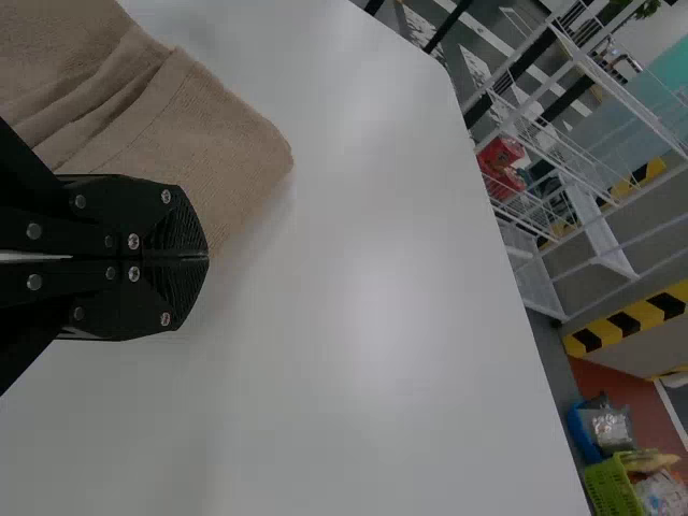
1. If I'm looking through this camera, how far away is the point at (135, 350)?
25 centimetres
2. Of the two, the point at (489, 90) and the point at (603, 158), which is closest to the camera?
The point at (489, 90)
3. In this picture, how far from the camera is the point at (280, 263)?
34 centimetres
4. Depth reading at the point at (532, 261)?
198 centimetres
5. Determine the additional camera distance of the point at (660, 335) over the point at (420, 149).
136 centimetres
